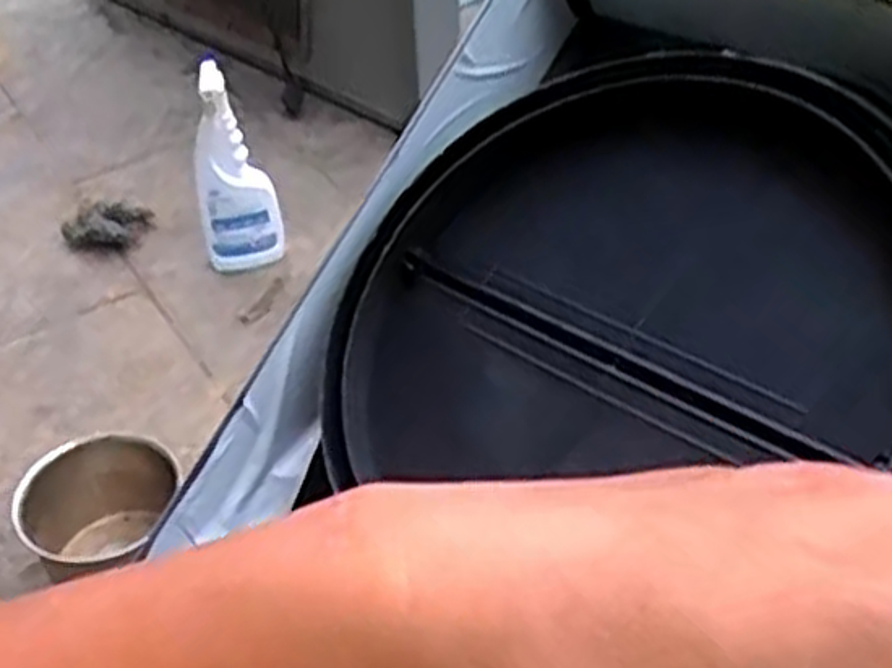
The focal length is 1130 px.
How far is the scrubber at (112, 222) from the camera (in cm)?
149.1
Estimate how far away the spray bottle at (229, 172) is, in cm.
135.1
